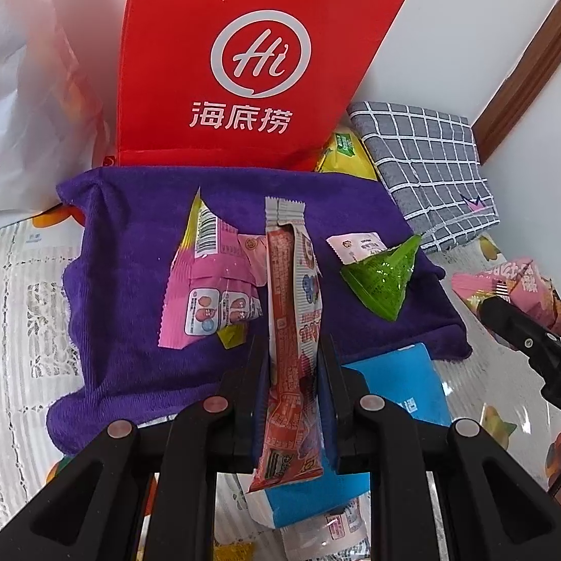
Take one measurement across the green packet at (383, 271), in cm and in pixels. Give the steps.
Real size ≈ 5.6 cm
Edge pixels: (354, 263), (409, 279)
Apparent size = √((409 - 354)² + (279 - 263)²) = 57 px
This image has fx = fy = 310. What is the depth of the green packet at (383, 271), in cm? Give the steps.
Depth = focal length × real size / apparent size = 310 × 5.6 / 57 = 30.5 cm
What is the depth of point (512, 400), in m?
0.30
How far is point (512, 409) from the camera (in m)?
0.29
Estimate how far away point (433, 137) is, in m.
0.46
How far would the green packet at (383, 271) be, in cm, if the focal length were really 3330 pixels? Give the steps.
Depth = focal length × real size / apparent size = 3330 × 5.6 / 57 = 327.2 cm
